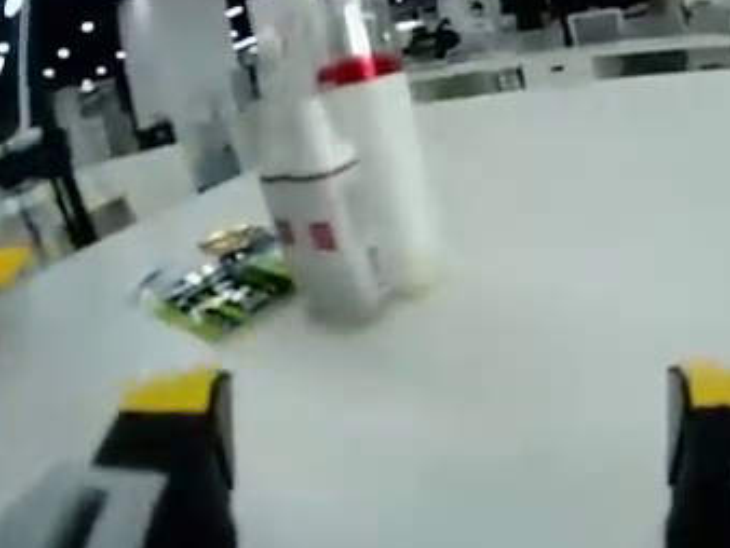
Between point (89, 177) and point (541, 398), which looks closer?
point (541, 398)

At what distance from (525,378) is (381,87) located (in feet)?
0.50

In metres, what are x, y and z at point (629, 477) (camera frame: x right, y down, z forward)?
(0.075, 0.068, 0.111)

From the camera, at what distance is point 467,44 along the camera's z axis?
417.4cm

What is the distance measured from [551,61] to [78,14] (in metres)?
5.50

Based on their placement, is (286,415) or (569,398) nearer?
(569,398)

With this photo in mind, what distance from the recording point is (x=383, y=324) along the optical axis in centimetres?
23.4

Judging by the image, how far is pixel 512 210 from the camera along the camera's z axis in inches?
12.71

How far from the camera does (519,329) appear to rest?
7.77 inches

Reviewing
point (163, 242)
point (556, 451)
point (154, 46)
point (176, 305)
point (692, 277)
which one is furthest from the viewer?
point (154, 46)

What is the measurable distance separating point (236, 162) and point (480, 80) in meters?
2.52

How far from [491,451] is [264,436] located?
0.301 feet

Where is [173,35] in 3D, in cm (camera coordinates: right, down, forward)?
(-219.6, -239.3, 408.4)

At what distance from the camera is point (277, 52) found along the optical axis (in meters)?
0.23

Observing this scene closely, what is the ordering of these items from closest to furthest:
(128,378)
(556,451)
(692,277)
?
(556,451)
(692,277)
(128,378)

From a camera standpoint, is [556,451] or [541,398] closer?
[556,451]

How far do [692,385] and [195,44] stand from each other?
527.2 centimetres

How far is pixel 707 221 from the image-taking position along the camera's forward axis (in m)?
0.21

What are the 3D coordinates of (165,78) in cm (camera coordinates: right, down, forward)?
(-219.9, -189.3, 411.8)

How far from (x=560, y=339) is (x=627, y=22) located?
3.54 meters

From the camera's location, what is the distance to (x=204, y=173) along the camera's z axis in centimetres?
427.3

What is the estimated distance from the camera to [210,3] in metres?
4.33

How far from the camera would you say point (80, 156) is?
4265 mm
